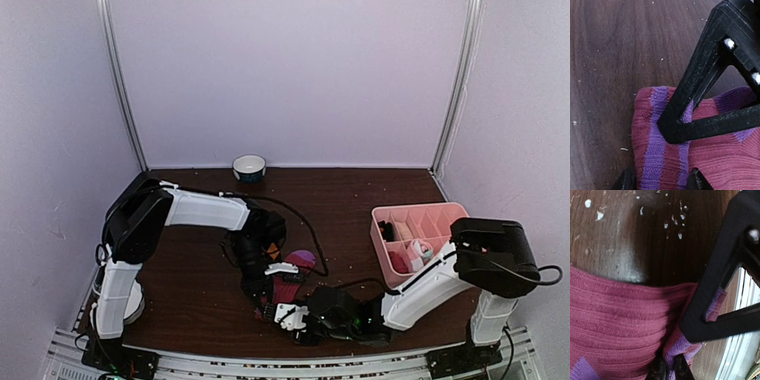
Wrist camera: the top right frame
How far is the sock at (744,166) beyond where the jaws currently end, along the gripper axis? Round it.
roughly 2cm
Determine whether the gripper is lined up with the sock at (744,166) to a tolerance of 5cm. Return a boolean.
false
